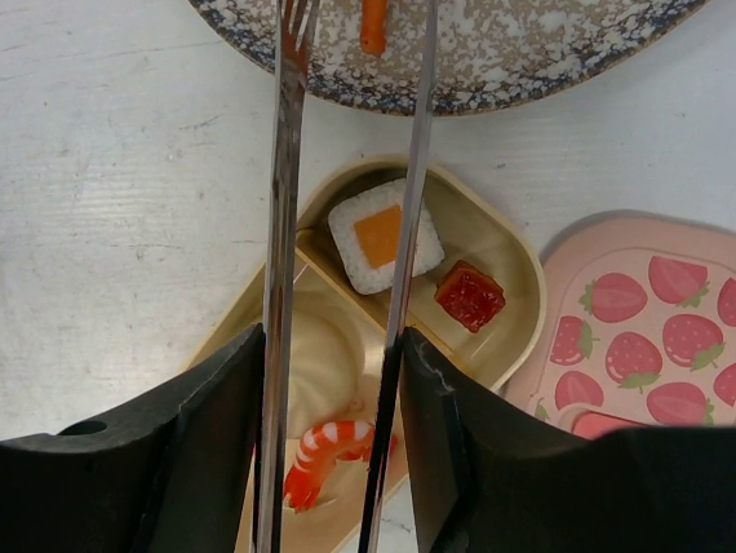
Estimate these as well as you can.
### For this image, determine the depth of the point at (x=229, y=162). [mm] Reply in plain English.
It's about 243 millimeters away.

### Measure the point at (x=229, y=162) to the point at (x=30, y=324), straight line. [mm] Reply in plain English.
~150 millimeters

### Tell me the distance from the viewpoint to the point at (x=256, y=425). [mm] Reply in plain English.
Its depth is about 128 millimeters.

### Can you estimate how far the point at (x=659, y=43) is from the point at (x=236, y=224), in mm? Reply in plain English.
It's about 198 millimeters.

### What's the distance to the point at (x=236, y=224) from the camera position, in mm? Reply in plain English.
Roughly 246 millimeters from the viewpoint.

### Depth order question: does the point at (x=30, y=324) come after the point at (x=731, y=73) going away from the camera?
Yes

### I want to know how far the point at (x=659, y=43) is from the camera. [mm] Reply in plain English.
Roughly 206 millimeters from the viewpoint.

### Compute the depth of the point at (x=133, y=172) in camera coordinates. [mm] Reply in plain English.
252 millimeters from the camera.

